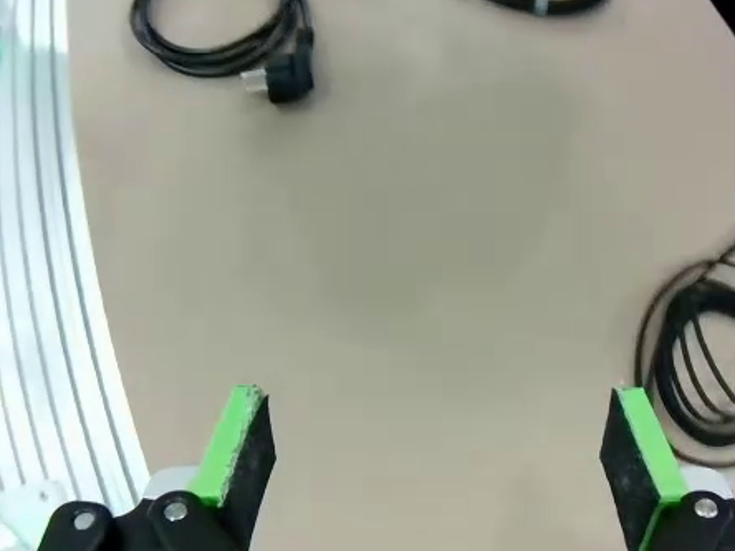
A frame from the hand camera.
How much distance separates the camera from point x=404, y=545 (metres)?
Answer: 0.357
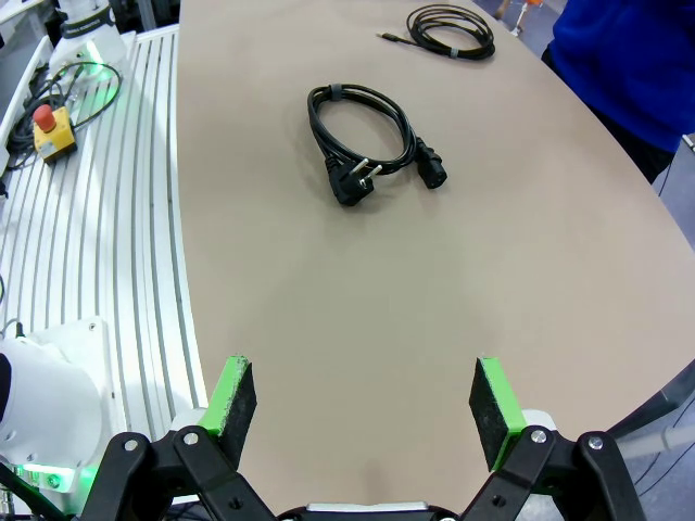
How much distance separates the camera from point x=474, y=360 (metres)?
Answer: 0.301
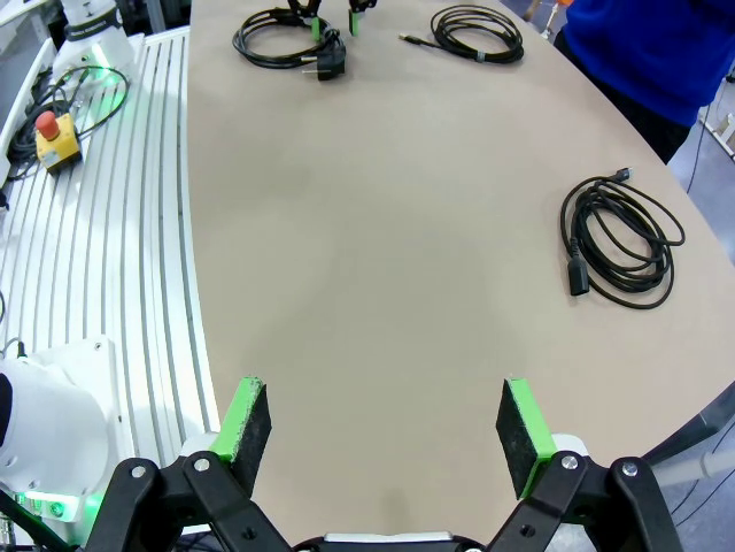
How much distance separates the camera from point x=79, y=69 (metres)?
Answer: 0.642
